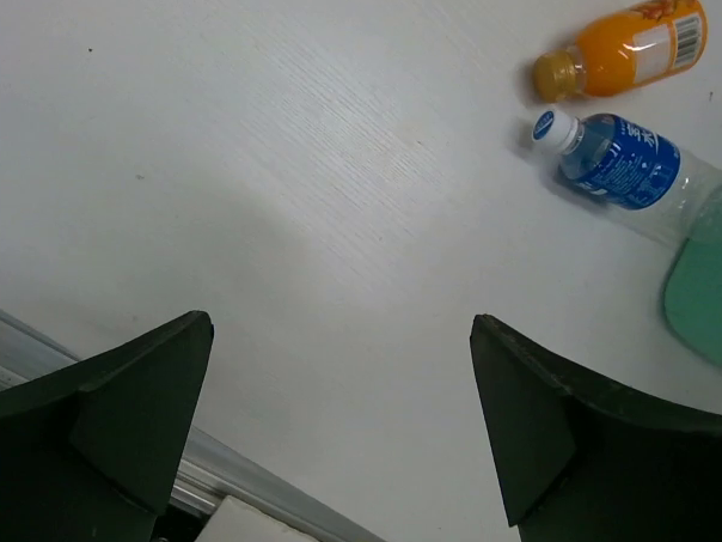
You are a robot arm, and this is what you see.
Along the camera's viewing axis, the point at (348, 233) is 380 mm out.
Along the camera's viewing axis, the point at (36, 96) is 314 mm out.
Along the camera's viewing axis, the point at (249, 195) is 357 mm out.
Along the camera's viewing axis, the point at (666, 341) is 478 mm out.
Along the camera's viewing axis, the point at (622, 0) is 412 mm out.
